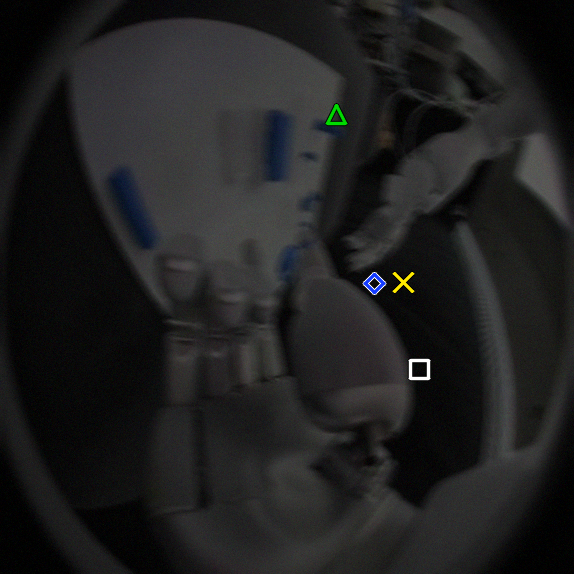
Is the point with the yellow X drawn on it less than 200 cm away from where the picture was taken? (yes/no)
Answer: yes
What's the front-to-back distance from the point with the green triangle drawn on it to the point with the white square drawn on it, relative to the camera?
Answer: 42.0 cm
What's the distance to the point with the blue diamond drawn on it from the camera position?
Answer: 99.3 cm
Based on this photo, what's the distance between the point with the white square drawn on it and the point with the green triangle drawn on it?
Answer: 103.4 cm
